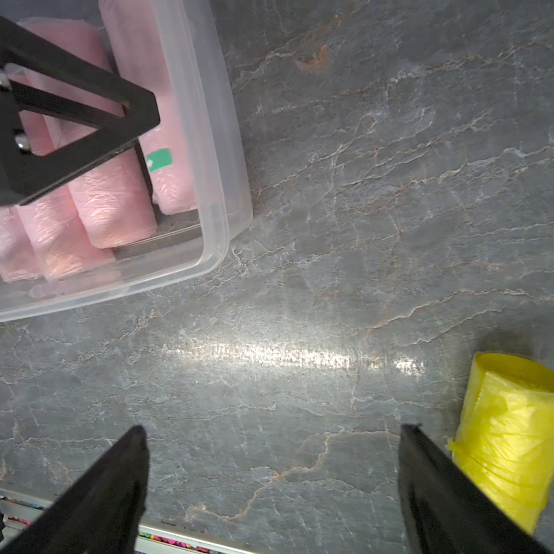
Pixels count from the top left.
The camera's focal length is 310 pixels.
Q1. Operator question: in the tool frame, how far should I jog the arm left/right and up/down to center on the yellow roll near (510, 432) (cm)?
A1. Right: 13.6 centimeters, then down: 6.8 centimeters

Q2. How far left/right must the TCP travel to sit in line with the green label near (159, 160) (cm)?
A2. Left: 6.8 centimeters

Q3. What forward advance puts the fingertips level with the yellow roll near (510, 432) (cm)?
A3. 5.8 centimeters

